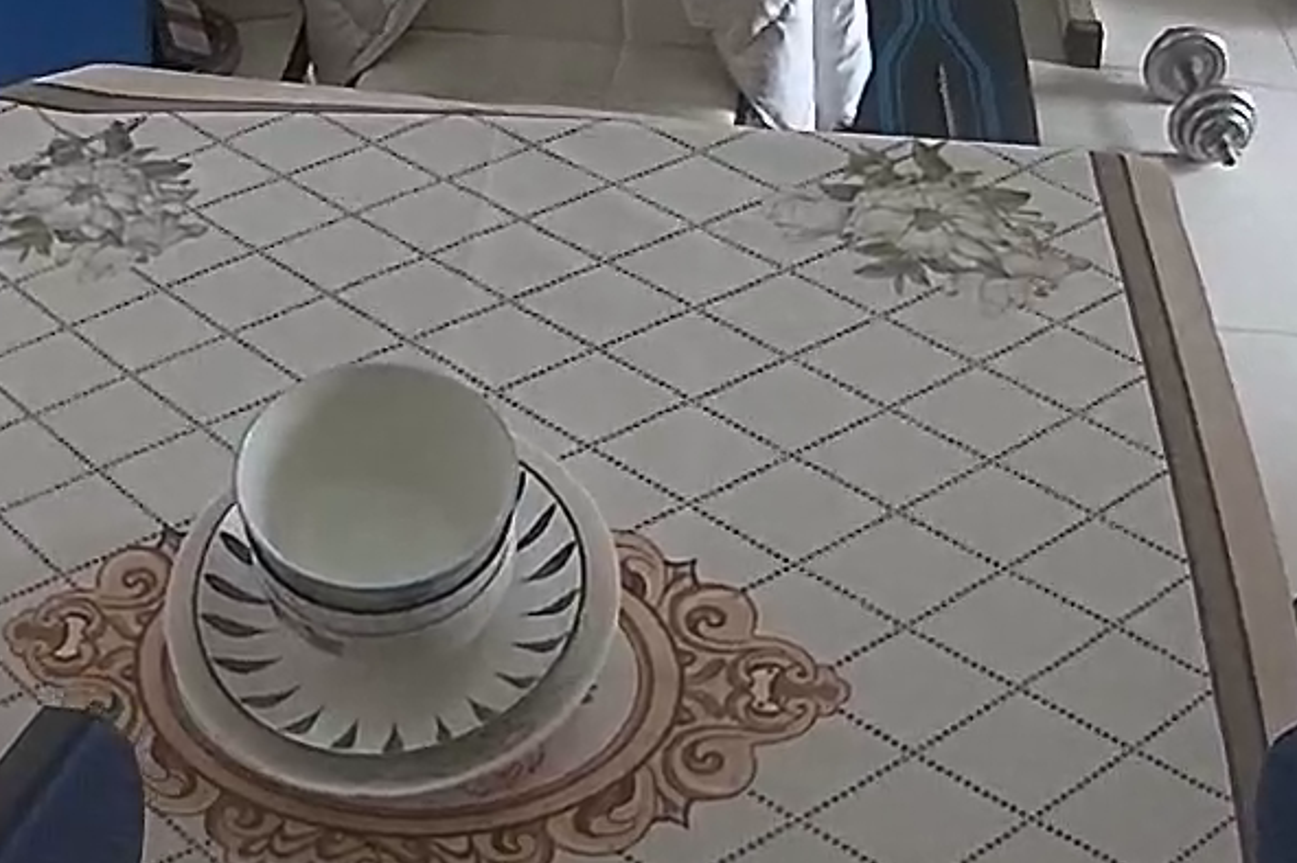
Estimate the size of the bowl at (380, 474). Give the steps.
Actual size ~ 11.3 cm
Opposite edges: (235, 499), (513, 499)
Size in the image = 513 - 235 = 278 px
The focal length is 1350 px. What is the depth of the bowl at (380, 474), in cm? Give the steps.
Depth = focal length * actual size / size in the image = 1350 * 11.3 / 278 = 54.9 cm
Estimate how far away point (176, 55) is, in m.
1.363
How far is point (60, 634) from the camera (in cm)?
60.7
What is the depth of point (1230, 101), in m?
1.929
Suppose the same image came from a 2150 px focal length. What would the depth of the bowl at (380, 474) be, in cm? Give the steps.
Depth = focal length * actual size / size in the image = 2150 * 11.3 / 278 = 87.4 cm
